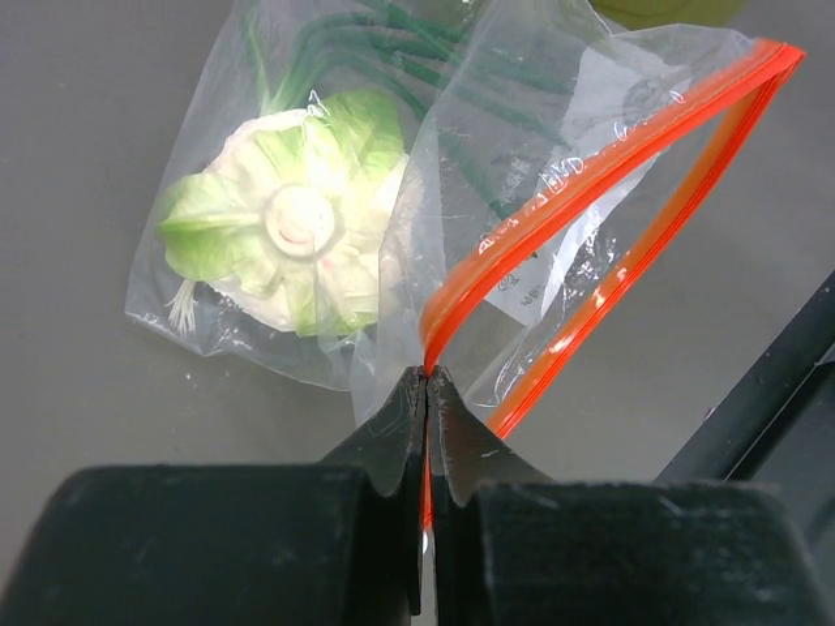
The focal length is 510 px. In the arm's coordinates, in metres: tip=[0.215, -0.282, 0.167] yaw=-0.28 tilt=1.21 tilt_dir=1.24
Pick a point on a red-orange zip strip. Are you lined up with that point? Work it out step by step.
Red-orange zip strip: pixel (740, 90)
Spot straight below the gripper: (395, 433)
Error right in the picture ~ 0.083 m
Error up in the picture ~ 0.075 m
Picture right, in the arm's axes = (cos(yaw), sin(yaw)) = (cos(-0.28), sin(-0.28)) = (0.961, -0.276)
Picture up, in the arm's axes = (-sin(yaw), cos(yaw)) = (0.276, 0.961)
Move = error right * picture right + error up * picture up = 0.083 * (0.961, -0.276) + 0.075 * (0.276, 0.961) = (0.100, 0.049) m
New position = tip + move = (0.215, -0.282) + (0.100, 0.049) = (0.315, -0.233) m
Distance to move = sqrt(0.100**2 + 0.049**2) = 0.111 m
Lined up (within 0.02 m)? 0.111 >= 0.02, so no
